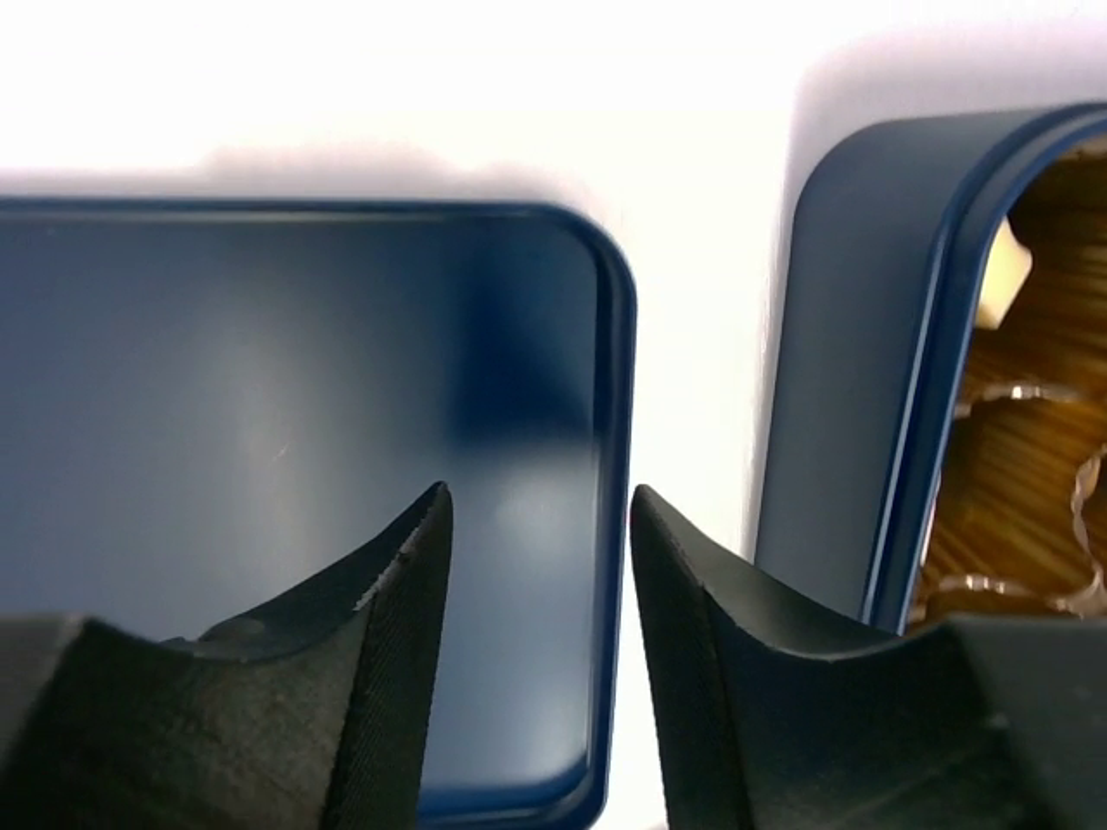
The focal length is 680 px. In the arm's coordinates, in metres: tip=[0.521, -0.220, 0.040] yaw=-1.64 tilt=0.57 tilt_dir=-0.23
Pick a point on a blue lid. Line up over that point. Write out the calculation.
Blue lid: at (239, 379)
Where the gripper would land: (531, 465)
Error right in the picture ≈ -0.067 m
Error up in the picture ≈ 0.024 m
Picture right, in the arm's axes = (cos(yaw), sin(yaw)) = (cos(-1.64), sin(-1.64)) = (-0.069, -0.998)
Picture up, in the arm's axes = (-sin(yaw), cos(yaw)) = (0.998, -0.069)
Move = error right * picture right + error up * picture up = -0.067 * (-0.069, -0.998) + 0.024 * (0.998, -0.069) = (0.029, 0.065) m
Target = tip + move = (0.521, -0.220) + (0.029, 0.065) = (0.550, -0.155) m
Distance to move = sqrt(0.029^2 + 0.065^2) = 0.071 m
Lined up before the move (within 0.02 m)? 0.071 >= 0.02, so no
